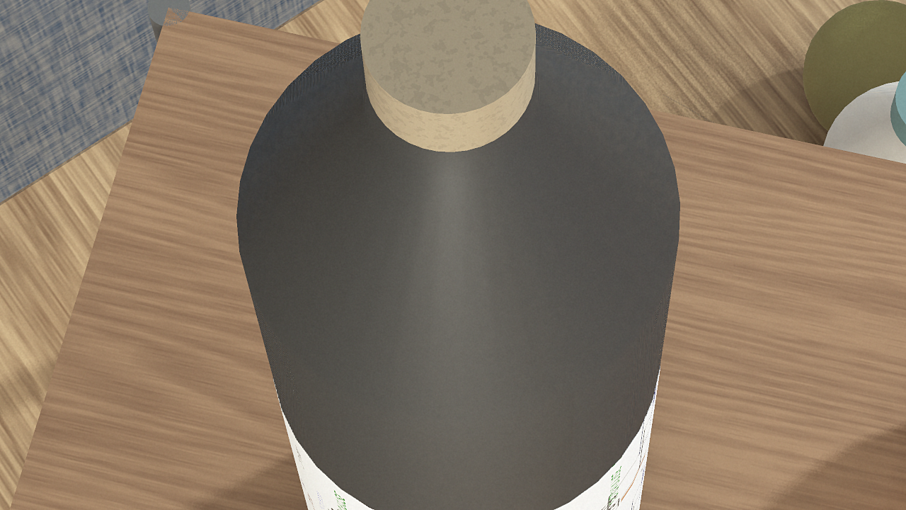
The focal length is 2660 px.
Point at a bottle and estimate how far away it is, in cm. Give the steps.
Pixel: (462, 265)
Edges: (240, 255), (676, 255)
Span in pixels = 676 - 240 = 436 px
True span ≈ 8.5 cm
Depth = focal length × true span / span in pixels = 2660 × 8.5 / 436 = 51.9 cm
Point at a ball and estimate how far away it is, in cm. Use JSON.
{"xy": [854, 56], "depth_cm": 100.5}
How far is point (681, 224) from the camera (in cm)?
77.5
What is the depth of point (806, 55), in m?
1.030
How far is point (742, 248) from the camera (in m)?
0.771
